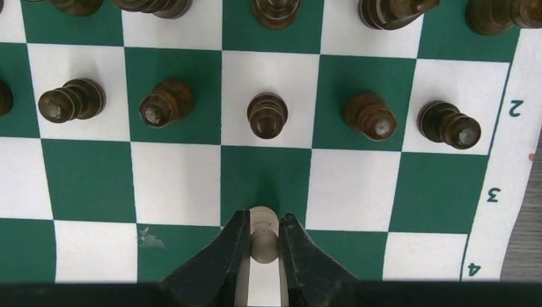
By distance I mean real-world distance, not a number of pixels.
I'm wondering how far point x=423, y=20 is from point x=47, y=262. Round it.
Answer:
19 cm
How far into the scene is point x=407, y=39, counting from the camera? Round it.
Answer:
14 cm
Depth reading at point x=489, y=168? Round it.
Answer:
16 cm
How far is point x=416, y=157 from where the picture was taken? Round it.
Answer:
16 cm
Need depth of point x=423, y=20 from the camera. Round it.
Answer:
14 cm
